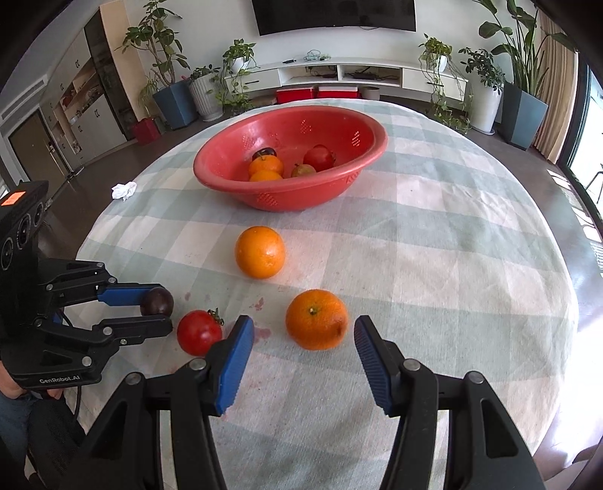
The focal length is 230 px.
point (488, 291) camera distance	14.0 centimeters
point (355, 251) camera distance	18.1 centimeters
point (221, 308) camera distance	16.9 centimeters
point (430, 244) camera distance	17.4 centimeters
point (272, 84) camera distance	153.5 centimeters
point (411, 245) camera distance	17.7 centimeters
